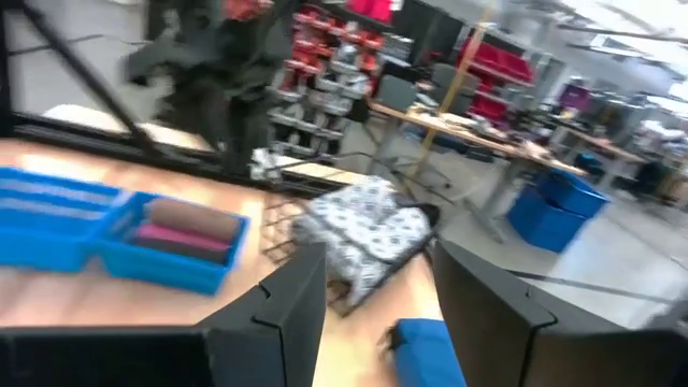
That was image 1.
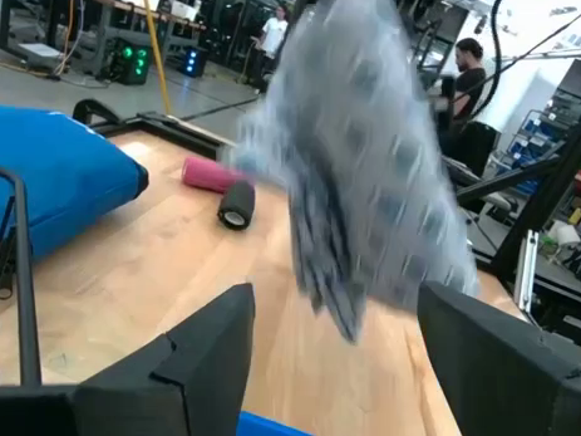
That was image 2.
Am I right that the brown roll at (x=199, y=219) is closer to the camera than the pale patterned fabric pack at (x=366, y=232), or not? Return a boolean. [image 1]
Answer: true
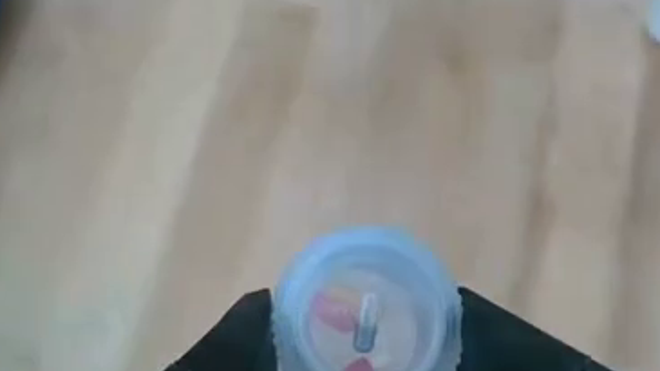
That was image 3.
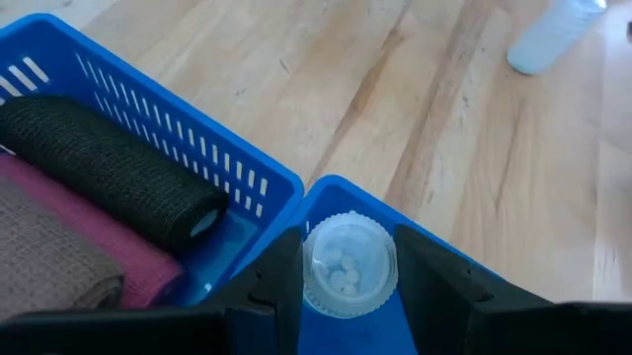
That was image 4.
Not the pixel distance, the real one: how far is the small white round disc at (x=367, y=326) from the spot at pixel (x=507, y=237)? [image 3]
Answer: Roughly 23.7 cm.
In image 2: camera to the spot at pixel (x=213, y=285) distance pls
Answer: Depth: 40.9 cm.
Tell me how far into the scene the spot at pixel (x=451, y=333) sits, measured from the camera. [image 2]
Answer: About 8.6 cm.
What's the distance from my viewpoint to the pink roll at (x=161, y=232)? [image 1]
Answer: 42.5 cm or so.
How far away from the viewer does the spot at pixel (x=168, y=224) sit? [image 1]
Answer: I'd say 42.7 cm.
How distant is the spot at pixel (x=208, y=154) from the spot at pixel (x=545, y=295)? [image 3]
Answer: About 20.1 cm, straight-line.
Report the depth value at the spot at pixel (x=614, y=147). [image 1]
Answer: It's about 450.1 cm away.
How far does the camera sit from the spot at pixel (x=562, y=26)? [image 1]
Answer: Close to 468.0 cm.
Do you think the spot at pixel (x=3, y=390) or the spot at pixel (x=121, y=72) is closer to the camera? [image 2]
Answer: The spot at pixel (x=3, y=390) is nearer the lens.
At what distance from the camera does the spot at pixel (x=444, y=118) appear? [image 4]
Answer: The spot at pixel (x=444, y=118) sits about 25.0 cm away.
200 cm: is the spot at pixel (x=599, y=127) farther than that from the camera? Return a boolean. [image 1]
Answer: true
